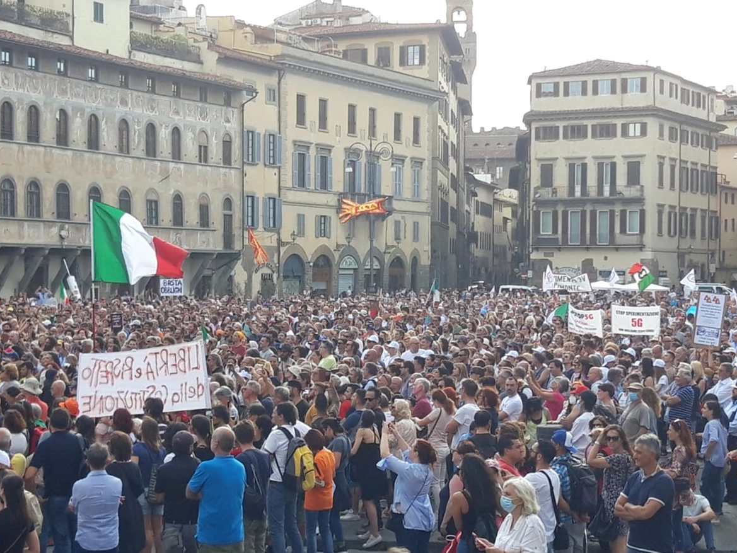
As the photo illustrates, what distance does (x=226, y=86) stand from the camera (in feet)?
177

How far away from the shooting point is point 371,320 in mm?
28990

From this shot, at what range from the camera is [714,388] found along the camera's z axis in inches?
619

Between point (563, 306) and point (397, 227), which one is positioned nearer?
point (563, 306)

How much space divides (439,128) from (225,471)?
63.3m

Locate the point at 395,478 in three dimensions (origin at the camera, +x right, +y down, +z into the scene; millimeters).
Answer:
(248, 1849, 12553)

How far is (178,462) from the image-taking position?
32.7ft

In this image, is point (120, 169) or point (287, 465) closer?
point (287, 465)

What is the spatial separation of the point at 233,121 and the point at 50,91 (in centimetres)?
1054

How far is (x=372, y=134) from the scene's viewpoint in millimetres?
64887

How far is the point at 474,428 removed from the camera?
10523mm

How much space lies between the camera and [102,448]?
925 cm

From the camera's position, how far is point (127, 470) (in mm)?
9746

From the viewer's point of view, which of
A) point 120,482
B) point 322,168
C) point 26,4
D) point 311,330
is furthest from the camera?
point 322,168

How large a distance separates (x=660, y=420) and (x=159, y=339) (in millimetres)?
7352

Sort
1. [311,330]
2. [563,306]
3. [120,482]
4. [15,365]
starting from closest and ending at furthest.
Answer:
[120,482] < [15,365] < [311,330] < [563,306]

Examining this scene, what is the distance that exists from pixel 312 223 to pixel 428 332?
130 ft

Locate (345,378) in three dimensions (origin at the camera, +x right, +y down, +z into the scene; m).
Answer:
(-0.25, 1.14, 15.29)

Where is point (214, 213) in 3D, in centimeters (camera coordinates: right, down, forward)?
(-618, -252, 5469)

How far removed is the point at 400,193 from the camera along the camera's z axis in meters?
66.8

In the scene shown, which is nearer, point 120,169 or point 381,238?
point 120,169

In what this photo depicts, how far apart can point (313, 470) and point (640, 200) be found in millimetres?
65639

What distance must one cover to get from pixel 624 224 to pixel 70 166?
36493mm
